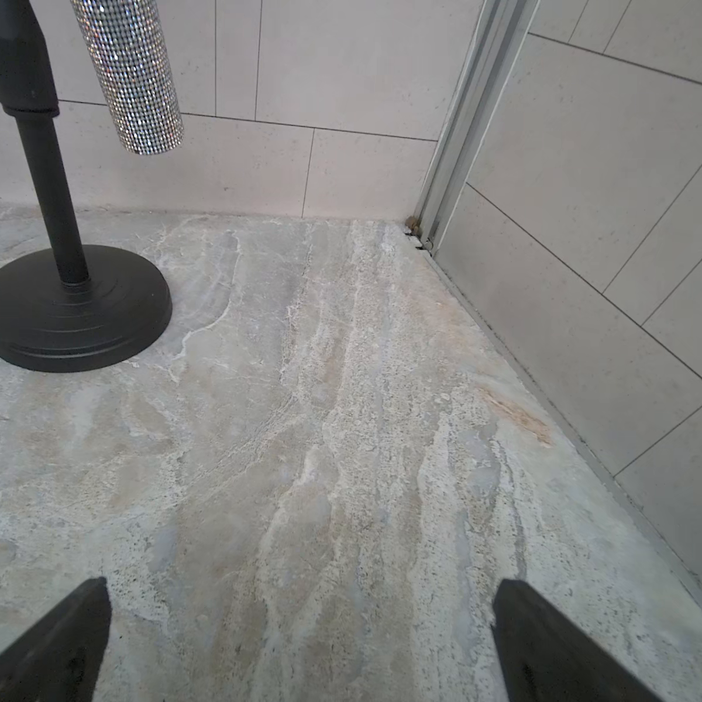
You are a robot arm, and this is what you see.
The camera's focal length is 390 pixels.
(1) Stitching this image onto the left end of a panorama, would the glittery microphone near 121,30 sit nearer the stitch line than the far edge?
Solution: No
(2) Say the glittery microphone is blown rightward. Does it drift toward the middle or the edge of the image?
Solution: The middle
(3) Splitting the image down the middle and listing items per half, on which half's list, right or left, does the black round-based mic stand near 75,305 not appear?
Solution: Right
